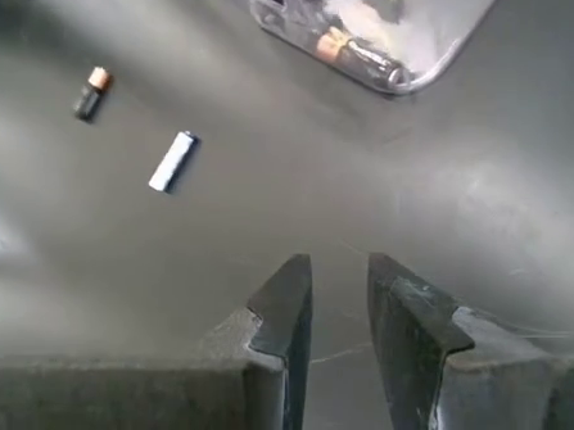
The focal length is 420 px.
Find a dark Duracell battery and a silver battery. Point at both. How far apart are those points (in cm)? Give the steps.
Dark Duracell battery: pixel (95, 87), depth ≈ 33.4 cm
Silver battery: pixel (184, 141), depth ≈ 28.7 cm
Gap across the image ≈ 9.8 cm
Depth gap = 33.4 - 28.7 = 4.7 cm
Distance = √(gap across the image² + depth gap²) = √(9.8² + 4.7²) = 10.9 cm
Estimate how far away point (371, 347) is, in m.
0.210
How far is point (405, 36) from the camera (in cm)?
23.3
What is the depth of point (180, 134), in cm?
29.1
